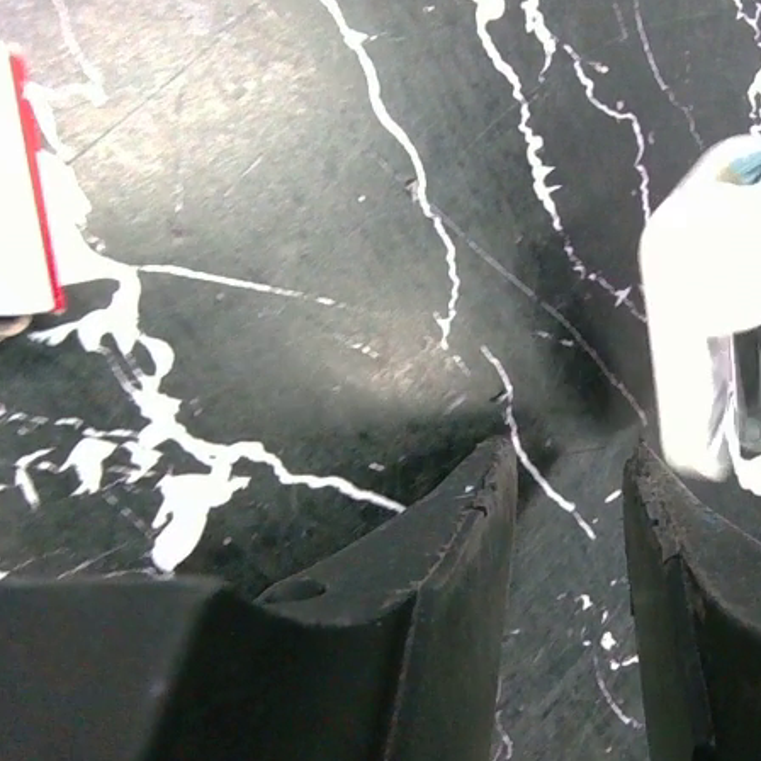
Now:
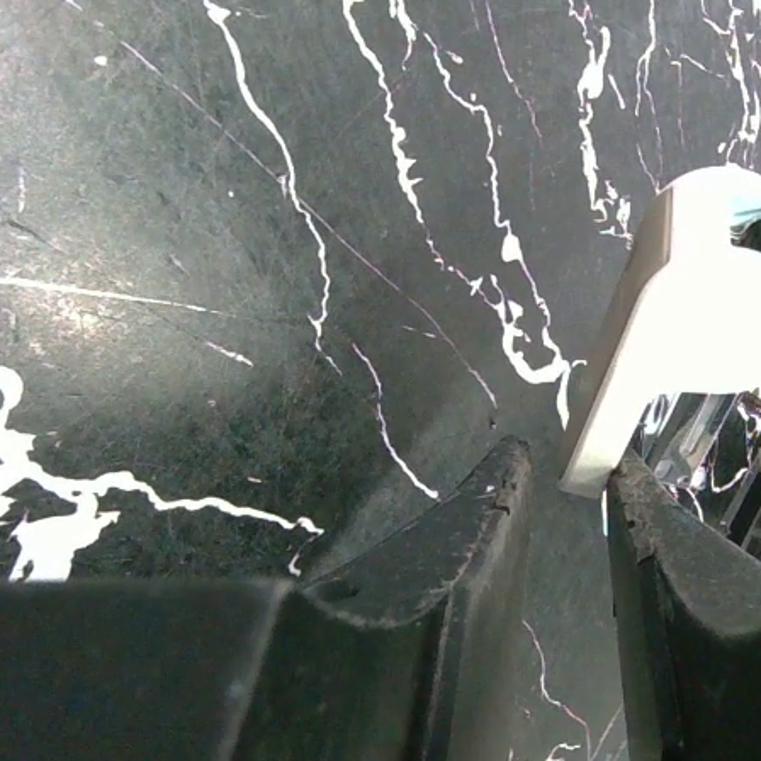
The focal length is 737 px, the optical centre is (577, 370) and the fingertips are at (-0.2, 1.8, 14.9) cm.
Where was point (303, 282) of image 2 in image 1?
[430, 283]
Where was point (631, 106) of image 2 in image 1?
out of view
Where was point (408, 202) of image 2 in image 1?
[544, 210]
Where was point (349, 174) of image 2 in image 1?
[480, 181]
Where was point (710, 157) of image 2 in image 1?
out of view
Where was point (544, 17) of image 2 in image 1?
[705, 22]
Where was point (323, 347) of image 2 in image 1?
[450, 346]
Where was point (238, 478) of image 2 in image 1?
[360, 462]
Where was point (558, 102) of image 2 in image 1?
[723, 109]
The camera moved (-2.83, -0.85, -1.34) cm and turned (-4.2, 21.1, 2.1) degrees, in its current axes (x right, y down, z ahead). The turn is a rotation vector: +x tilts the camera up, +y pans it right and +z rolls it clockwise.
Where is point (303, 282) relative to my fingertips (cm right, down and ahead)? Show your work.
Same point in image 1: (430, 283)
Lens distortion: small
Without the rotation = (430, 283) rotated by (4.2, -21.1, -2.1) degrees = (100, 220)
Shift in x = 100 − 303 = -203 px
Pixels from centre = 100 − 577 = -477 px
Depth = (focal length × move right − pixels from centre × move ahead) ÷ shift = (737 × (-2.83) − (-477) × (-1.34)) ÷ (-203) = (-2085.71 − 639.18) ÷ (-203) = -2724.89 ÷ (-203) = 13.4 cm
Right of the camera = (x − centre x) × depth ÷ focal length = (303 − 577) × 13.4 ÷ 737 = -5.0 cm
Down from the camera = (y − centre y) × depth ÷ focal length = (282 − 370) × 13.4 ÷ 737 = -1.6 cm
From the fingertips = (right, down, depth) − fingertips = (-5.0, -1.6, 13.4) − (-0.2, 1.8, 14.9) = (-4.8, -3.4, -1.5) cm
Would the fingertips close on that exact spot? no
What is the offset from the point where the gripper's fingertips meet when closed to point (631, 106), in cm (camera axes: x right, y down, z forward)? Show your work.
Same point in image 1: out of view, so can't triangulate
Depth ≈ 21.8 cm
Right of the camera = (x − centre x) × depth ÷ focal length = (631 − 577) × 21.8 ÷ 737 = 1.6 cm
Down from the camera = (y − centre y) × depth ÷ focal length = (106 − 370) × 21.8 ÷ 737 = -7.8 cm
From the fingertips = (right, down, depth) − fingertips = (1.6, -7.8, 21.8) − (-0.2, 1.8, 14.9) = (1.8, -9.6, 6.9) cm
Would the fingertips close on that exact spot? no
